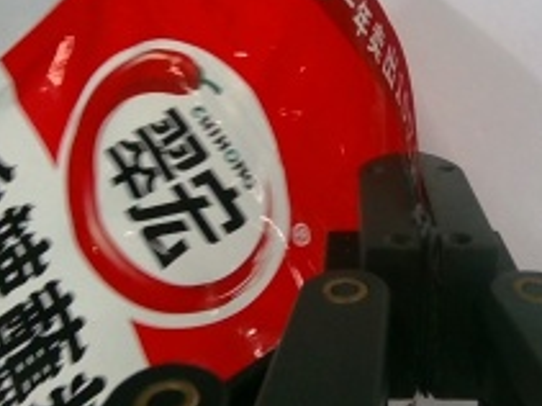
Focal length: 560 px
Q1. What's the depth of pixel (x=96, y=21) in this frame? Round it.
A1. Pixel (x=96, y=21) is at a depth of 18 cm.

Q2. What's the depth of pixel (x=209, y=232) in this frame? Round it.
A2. Pixel (x=209, y=232) is at a depth of 14 cm.

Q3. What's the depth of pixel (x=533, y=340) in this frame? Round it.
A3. Pixel (x=533, y=340) is at a depth of 6 cm.

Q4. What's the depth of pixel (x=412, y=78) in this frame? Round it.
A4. Pixel (x=412, y=78) is at a depth of 13 cm.

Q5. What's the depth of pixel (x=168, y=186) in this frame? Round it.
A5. Pixel (x=168, y=186) is at a depth of 15 cm.

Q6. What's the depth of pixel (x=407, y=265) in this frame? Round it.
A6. Pixel (x=407, y=265) is at a depth of 8 cm.

